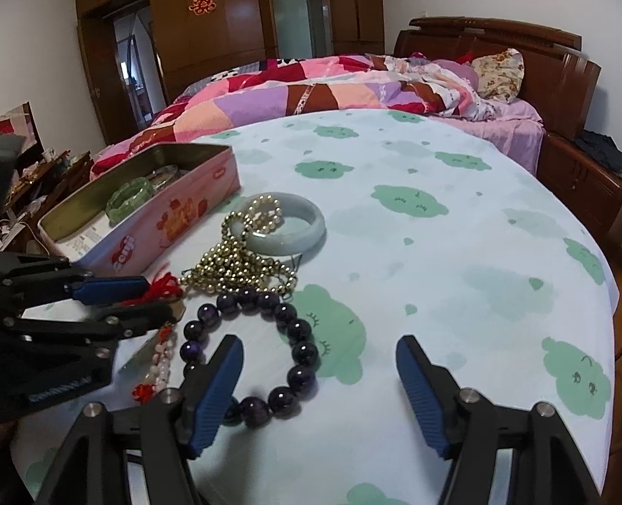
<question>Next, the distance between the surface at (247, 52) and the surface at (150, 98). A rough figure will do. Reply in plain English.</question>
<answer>About 2164 millimeters.</answer>
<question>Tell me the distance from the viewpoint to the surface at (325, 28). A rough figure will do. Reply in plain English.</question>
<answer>Roughly 2497 millimeters from the viewpoint.</answer>
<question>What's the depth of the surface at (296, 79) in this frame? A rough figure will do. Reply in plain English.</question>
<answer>Its depth is about 1038 millimeters.</answer>
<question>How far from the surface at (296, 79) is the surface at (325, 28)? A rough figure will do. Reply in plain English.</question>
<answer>Approximately 2373 millimeters.</answer>
